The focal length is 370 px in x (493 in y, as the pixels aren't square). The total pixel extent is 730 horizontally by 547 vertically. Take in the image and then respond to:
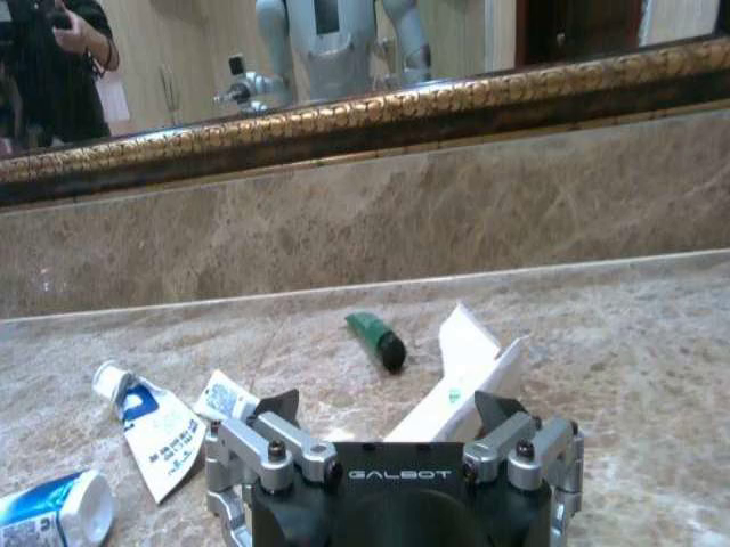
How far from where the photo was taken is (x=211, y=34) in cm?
246.4

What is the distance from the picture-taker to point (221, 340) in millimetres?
438

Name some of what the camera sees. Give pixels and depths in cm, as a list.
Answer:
- green tube (376, 339): 35.2 cm
- wrapper (468, 366): 29.6 cm

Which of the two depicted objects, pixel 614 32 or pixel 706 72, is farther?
pixel 614 32

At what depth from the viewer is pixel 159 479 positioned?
276 millimetres

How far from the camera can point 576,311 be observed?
38.0 cm

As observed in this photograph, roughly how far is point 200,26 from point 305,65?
5.693ft

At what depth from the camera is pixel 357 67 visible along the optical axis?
1204mm

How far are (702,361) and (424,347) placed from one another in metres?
0.227

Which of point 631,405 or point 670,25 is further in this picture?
point 670,25

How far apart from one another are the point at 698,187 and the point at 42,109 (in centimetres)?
178.9

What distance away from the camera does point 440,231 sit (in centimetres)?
46.6

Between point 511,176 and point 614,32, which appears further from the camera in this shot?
point 614,32

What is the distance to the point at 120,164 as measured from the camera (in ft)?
1.577

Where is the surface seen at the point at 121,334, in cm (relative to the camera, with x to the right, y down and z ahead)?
(-32.5, 5.1, 48.5)

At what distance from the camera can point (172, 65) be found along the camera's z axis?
232.4 centimetres

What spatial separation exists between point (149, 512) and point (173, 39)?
2.665m

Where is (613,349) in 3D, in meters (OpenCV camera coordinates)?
(0.217, 0.045, 0.327)
